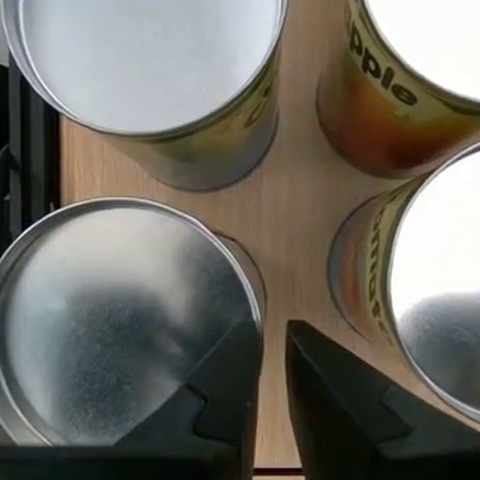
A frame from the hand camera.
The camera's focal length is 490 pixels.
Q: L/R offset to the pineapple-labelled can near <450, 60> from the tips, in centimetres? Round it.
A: Approximately 4cm to the right.
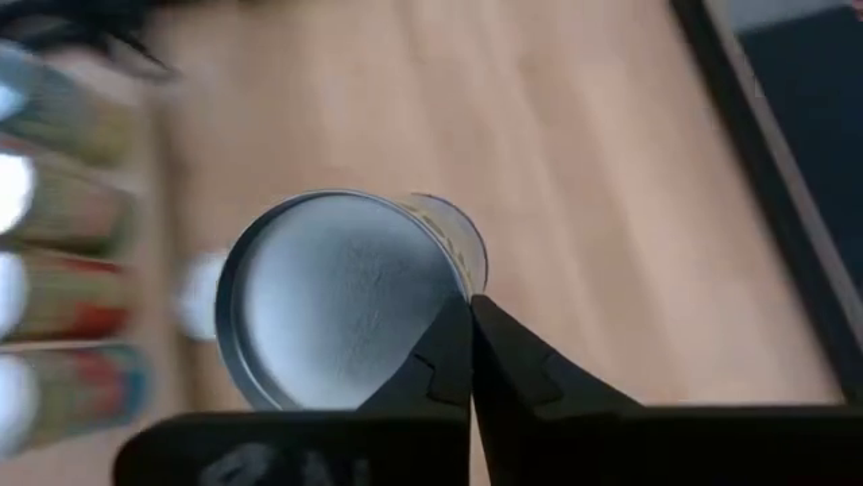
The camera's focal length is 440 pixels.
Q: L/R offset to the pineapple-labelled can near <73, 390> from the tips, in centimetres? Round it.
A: Approximately 26cm to the left.
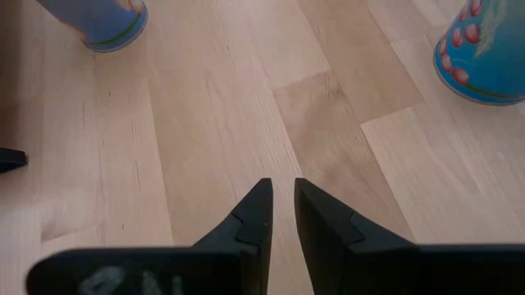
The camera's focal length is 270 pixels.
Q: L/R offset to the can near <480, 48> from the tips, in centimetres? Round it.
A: Approximately 11cm to the right.
